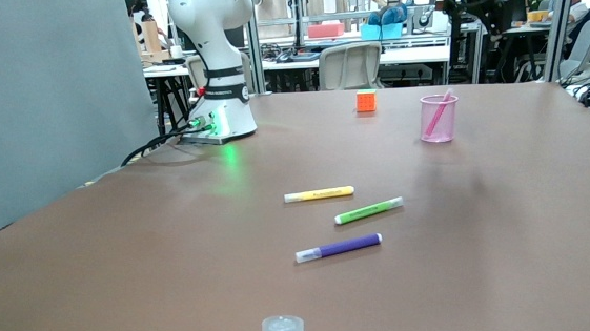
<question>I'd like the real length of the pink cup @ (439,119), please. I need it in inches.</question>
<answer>It's about 4.6 inches long.</answer>
